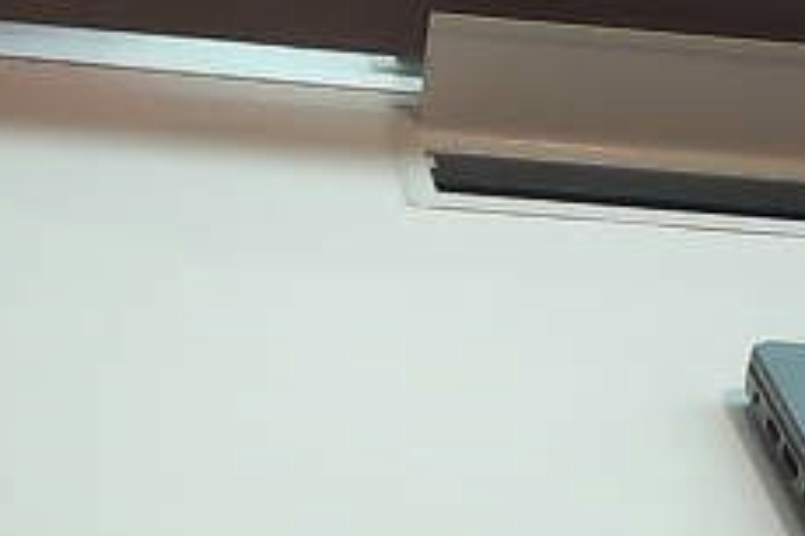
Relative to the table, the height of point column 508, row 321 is 0.0 centimeters.
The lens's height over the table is 24.8 centimeters.
